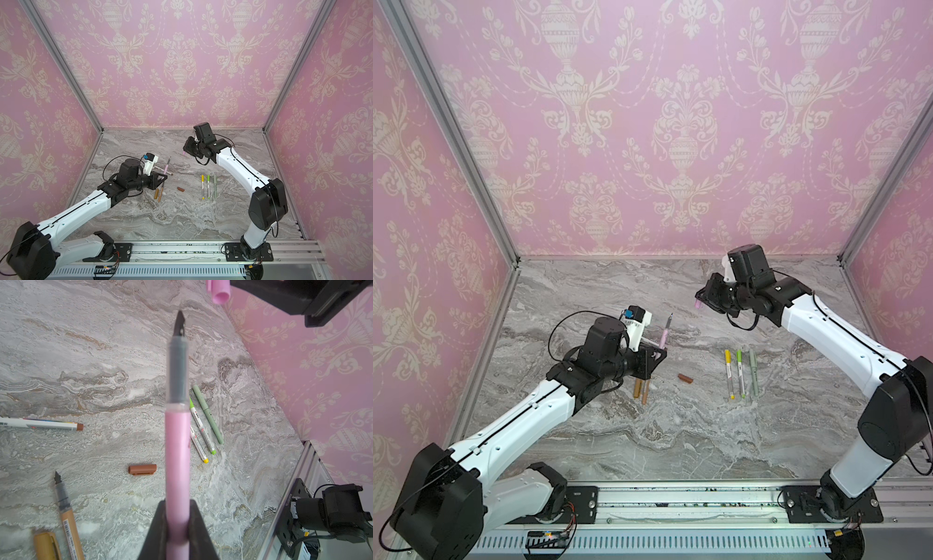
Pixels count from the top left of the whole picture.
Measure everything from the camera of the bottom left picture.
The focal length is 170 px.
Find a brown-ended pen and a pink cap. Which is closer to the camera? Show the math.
Brown-ended pen: at (12, 422), depth ~ 19.3 cm
Pink cap: at (220, 281), depth ~ 11.9 cm
Compare the depths: 11.9 < 19.3
Answer: pink cap
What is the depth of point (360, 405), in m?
0.520
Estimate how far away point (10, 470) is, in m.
0.186
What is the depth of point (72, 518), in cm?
19.2
